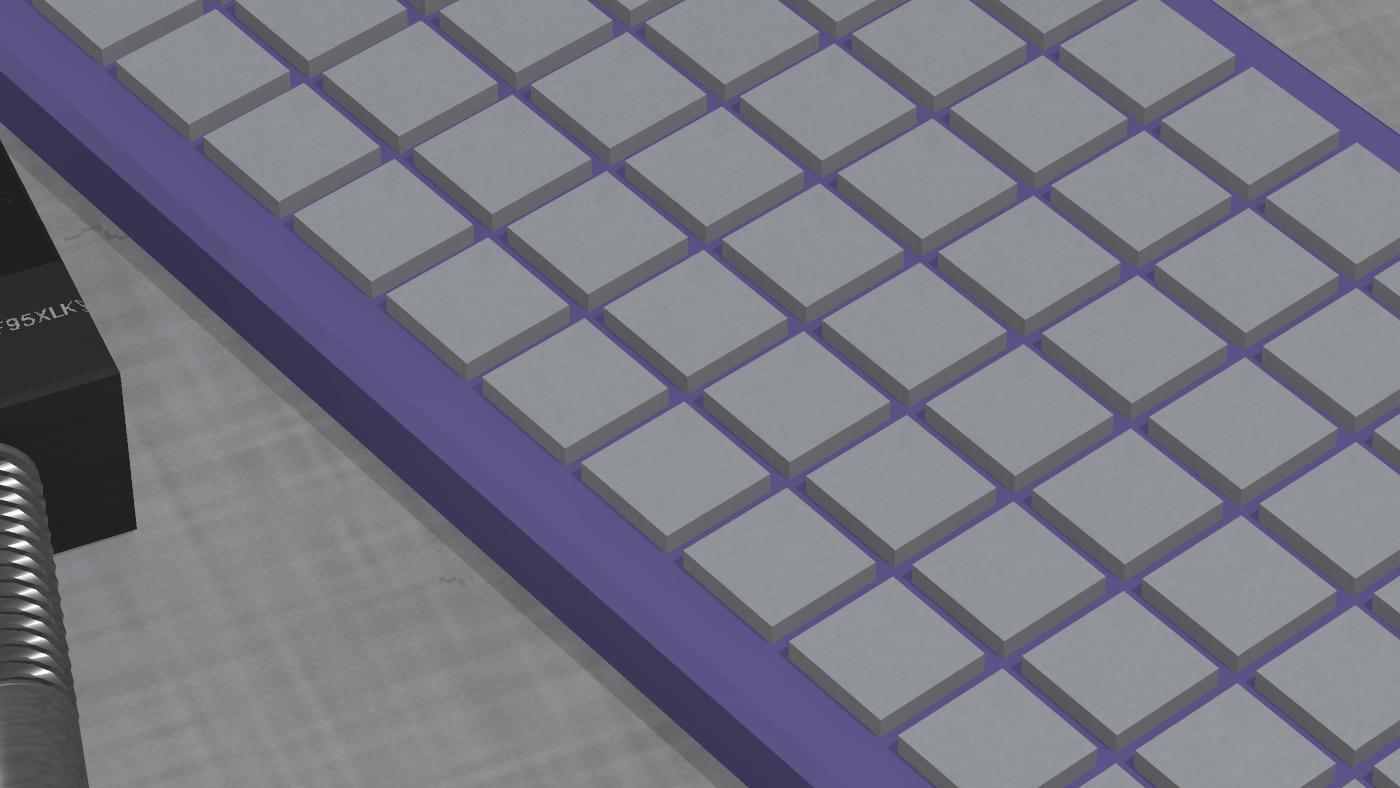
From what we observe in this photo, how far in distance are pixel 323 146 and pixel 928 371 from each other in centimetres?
8.6

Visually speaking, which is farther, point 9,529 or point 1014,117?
point 1014,117

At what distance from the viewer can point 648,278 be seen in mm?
677

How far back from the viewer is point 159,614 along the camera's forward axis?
2.150ft

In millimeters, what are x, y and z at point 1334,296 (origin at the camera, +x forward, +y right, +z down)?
(674, 78, -12)

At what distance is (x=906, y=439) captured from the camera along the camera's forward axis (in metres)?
0.65

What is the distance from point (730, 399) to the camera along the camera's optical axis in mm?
657

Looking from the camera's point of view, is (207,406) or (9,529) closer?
(9,529)

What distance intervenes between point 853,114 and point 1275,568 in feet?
0.30

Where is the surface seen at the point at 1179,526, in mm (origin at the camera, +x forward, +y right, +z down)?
(642, 56, 16)

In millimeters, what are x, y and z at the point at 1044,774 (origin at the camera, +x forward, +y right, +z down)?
(614, 39, 43)

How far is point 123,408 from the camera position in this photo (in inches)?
25.59

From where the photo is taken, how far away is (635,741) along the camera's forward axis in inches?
25.23

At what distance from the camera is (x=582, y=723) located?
2.109ft

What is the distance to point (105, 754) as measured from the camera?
639 millimetres

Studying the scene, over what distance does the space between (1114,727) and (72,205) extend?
0.17 m

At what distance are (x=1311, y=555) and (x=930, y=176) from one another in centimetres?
7.7

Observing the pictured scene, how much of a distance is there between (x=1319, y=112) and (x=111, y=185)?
15.5cm

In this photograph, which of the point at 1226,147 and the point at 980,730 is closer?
the point at 980,730

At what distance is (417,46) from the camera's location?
0.70 m

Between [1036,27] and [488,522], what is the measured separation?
106mm
